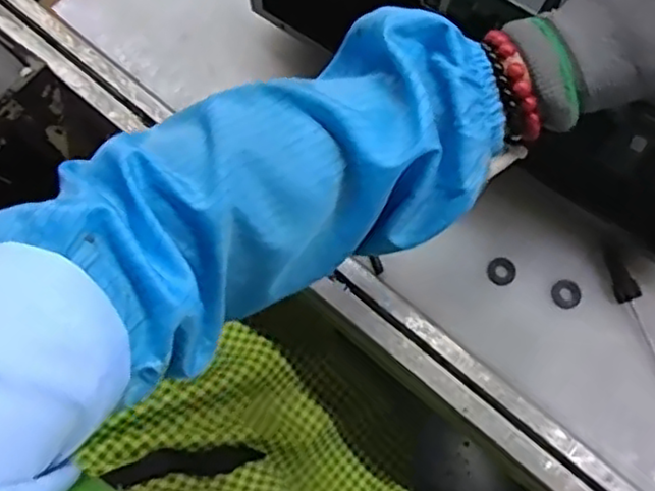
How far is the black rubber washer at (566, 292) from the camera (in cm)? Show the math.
Endpoints: (550, 293), (581, 293)
True size ≈ 2.4 cm
Size in the image = 581 − 550 = 31 px
Focal length ≈ 690 px
Distance = focal length × true size ÷ size in the image = 690 × 2.4 ÷ 31 = 53.4 cm
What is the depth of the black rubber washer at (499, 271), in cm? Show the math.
Endpoints: (486, 271), (516, 271)
True size ≈ 2.4 cm
Size in the image = 516 − 486 = 30 px
Distance = focal length × true size ÷ size in the image = 690 × 2.4 ÷ 30 = 55.2 cm
